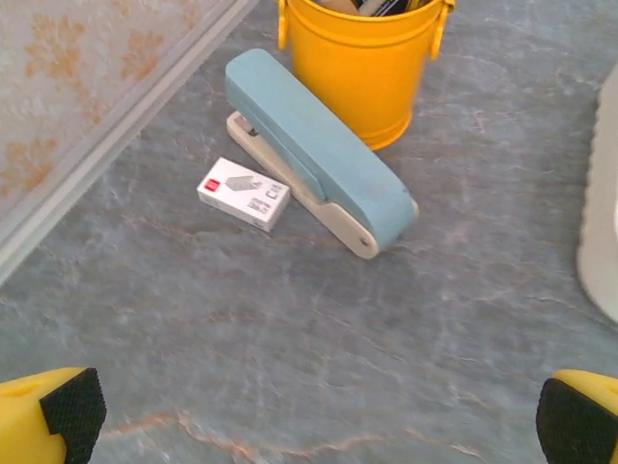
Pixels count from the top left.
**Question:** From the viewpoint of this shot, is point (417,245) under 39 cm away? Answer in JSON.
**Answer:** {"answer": true}

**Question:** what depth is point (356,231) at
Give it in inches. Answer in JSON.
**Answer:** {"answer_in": 10.5}

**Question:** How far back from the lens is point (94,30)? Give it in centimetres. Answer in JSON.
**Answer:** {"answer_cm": 34.9}

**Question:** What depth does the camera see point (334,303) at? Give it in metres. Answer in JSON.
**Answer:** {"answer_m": 0.278}

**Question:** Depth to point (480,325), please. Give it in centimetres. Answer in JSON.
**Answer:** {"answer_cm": 27.1}

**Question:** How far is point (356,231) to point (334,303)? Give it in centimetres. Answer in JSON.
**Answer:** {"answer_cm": 4.8}

